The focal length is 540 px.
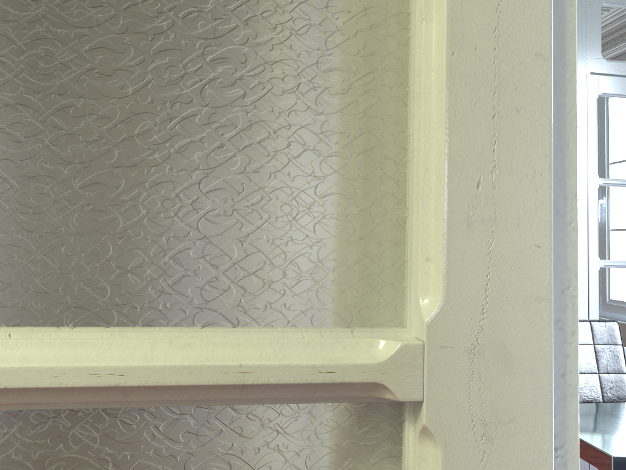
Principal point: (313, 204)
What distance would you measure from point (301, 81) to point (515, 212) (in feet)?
0.47

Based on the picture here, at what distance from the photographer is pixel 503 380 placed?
0.30m

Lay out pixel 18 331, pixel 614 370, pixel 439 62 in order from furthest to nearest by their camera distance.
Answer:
pixel 614 370
pixel 439 62
pixel 18 331

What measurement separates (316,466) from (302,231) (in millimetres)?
128

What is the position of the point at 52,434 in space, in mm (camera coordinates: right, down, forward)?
(-132, 116, 274)

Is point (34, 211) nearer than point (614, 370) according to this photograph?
Yes

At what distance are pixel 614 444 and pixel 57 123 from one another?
1837mm

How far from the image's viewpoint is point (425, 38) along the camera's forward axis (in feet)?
1.04

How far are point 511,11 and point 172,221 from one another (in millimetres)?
228

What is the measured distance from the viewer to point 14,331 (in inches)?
10.8

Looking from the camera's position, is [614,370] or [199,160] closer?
[199,160]

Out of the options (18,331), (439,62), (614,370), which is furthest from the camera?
(614,370)

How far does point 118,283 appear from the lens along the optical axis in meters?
0.28

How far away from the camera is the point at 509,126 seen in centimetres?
31

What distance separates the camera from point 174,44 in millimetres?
297

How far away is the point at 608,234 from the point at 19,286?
10.2 ft

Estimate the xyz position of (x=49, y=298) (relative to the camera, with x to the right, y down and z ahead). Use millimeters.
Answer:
(-135, 48, 278)

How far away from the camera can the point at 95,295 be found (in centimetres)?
28

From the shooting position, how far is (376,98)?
0.31 meters

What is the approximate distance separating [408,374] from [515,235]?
10cm

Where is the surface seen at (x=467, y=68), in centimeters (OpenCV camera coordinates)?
(9, -8, 31)

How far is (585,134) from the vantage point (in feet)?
9.38
